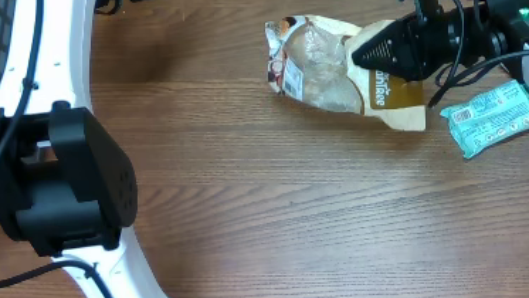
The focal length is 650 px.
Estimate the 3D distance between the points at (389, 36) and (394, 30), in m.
0.013
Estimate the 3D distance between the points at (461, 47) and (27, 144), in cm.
42.7
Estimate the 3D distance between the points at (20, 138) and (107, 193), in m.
0.080
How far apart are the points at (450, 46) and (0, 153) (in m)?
0.440
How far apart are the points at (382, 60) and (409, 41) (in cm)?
9.3
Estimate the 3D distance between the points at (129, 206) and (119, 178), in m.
0.030
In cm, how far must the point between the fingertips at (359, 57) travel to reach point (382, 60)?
2.8
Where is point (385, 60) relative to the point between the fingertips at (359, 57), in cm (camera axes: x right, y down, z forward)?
3.1, 0.4, -0.8
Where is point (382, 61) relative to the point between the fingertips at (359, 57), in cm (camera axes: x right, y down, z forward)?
2.7, 0.6, -2.0
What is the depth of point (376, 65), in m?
0.769
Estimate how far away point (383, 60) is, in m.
0.782
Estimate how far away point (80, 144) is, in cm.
46.4
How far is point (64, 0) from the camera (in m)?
0.521
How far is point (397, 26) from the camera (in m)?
0.721
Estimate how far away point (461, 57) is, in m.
0.707
